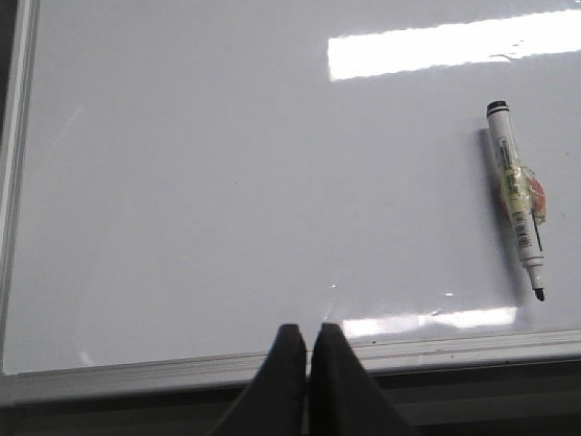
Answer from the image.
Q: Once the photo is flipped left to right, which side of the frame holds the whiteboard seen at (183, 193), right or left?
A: right
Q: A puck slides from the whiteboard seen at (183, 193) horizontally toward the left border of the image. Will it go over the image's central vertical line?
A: no
